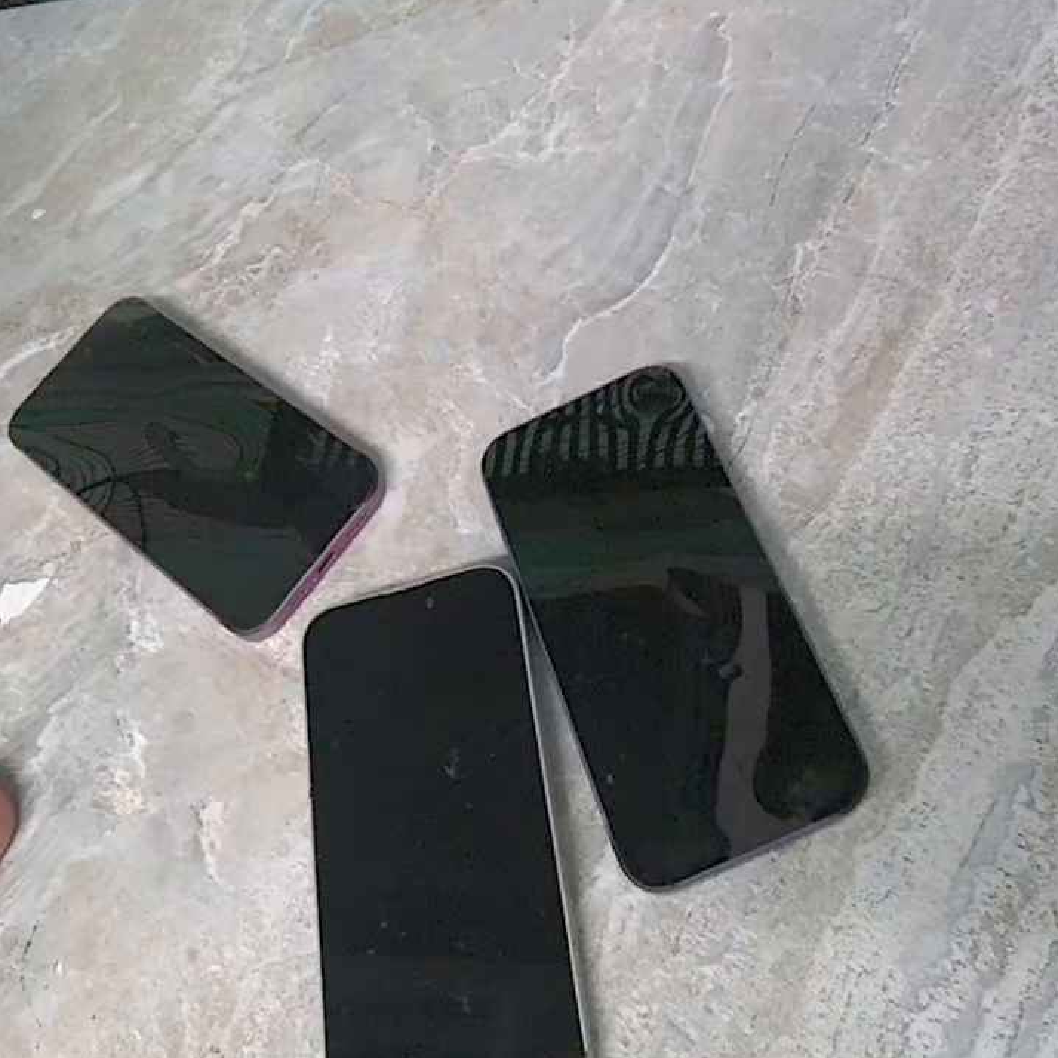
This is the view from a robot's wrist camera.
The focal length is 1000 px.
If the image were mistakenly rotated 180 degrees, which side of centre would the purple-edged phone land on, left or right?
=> right
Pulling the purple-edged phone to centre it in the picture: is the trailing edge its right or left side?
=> left
